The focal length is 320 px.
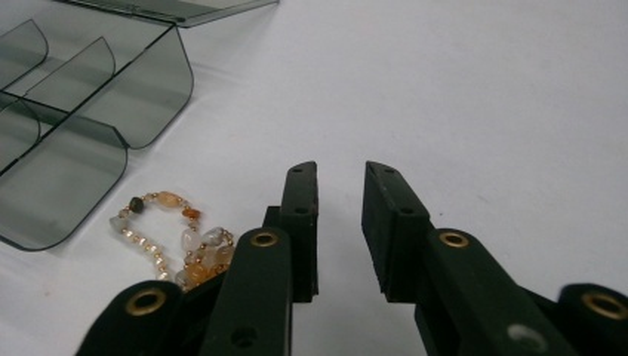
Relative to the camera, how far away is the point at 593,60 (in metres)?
0.218

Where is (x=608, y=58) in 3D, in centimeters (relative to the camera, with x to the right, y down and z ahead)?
(20.1, -8.1, 21.9)

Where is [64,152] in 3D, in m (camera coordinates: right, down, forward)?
(-0.135, -0.014, 0.173)

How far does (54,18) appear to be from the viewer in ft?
0.647

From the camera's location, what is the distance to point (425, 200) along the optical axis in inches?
6.09

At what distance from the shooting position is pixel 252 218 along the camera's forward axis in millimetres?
150

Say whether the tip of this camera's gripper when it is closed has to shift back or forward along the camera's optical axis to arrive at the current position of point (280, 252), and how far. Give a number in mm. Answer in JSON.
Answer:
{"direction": "back", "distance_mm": 46}

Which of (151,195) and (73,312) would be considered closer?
(73,312)

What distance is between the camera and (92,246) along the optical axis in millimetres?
143

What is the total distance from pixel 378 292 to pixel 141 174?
13.0 cm

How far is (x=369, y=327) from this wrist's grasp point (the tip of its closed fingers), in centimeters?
5.3

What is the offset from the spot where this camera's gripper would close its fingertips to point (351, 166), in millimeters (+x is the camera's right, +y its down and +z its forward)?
(11, -12, 54)

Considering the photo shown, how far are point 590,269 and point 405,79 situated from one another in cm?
13.8

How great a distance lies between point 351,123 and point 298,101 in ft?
0.120

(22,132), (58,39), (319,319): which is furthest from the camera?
(58,39)

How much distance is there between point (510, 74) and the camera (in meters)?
0.209

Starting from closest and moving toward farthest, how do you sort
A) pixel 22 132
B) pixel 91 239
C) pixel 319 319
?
pixel 319 319
pixel 91 239
pixel 22 132

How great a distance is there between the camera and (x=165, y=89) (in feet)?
0.564

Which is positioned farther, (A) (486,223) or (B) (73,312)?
(A) (486,223)

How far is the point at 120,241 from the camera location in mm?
144

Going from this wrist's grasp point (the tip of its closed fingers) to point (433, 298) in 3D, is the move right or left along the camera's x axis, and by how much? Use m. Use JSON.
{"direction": "right", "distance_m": 0.017}

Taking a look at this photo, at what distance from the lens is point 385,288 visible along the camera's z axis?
82 mm

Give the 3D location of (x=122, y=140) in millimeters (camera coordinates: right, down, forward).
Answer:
(-92, -18, 154)

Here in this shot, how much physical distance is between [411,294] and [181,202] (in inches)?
4.59

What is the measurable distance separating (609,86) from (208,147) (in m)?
0.250

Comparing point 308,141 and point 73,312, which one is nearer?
point 73,312

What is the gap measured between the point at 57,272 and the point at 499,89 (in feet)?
0.835
